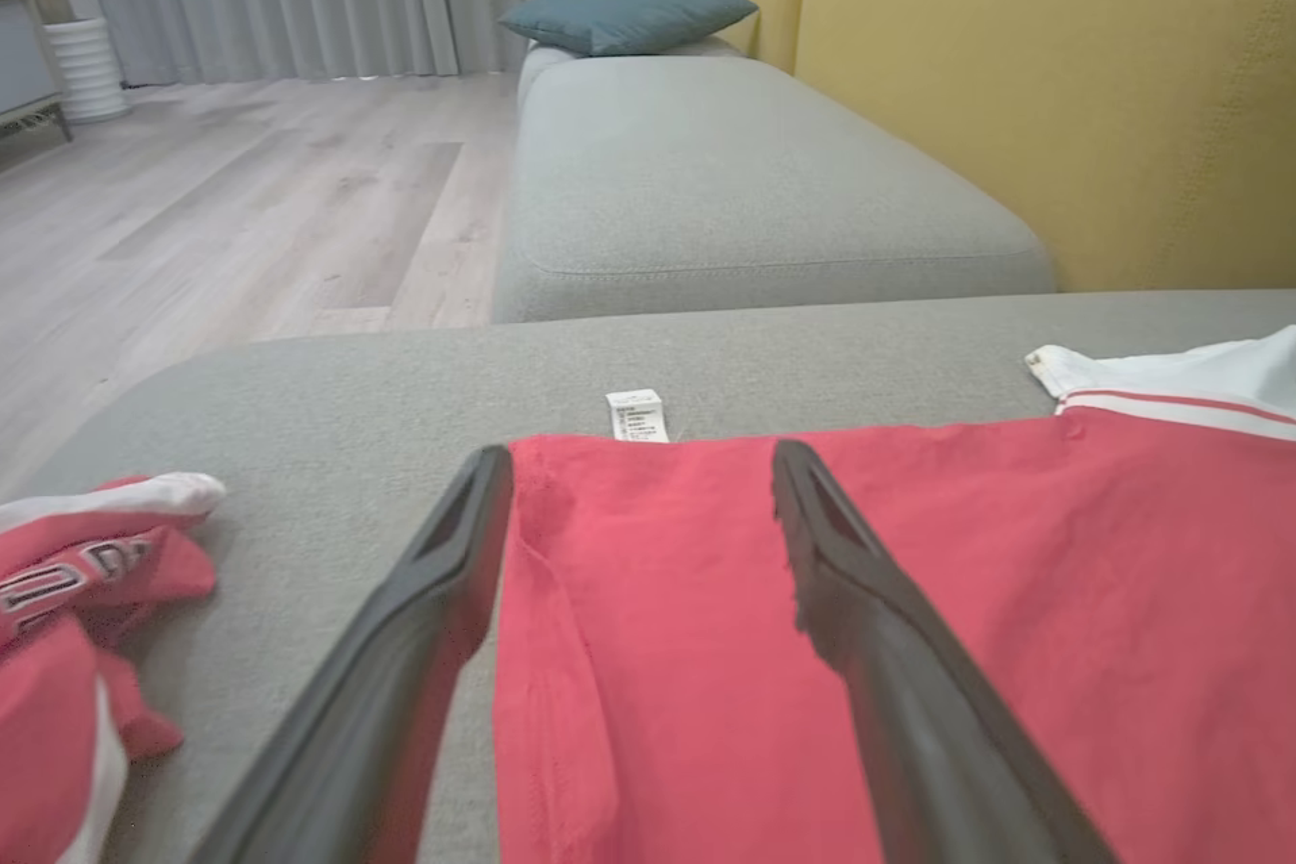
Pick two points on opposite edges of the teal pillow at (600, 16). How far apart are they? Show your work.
Actual size ≈ 65.8 cm
Edges: (500, 22), (757, 8)
Size in pixels = √((757 - 500)² + (22 - 8)²) = 257 px
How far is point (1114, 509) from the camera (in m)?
0.27
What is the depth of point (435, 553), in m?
0.08
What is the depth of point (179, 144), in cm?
228.3
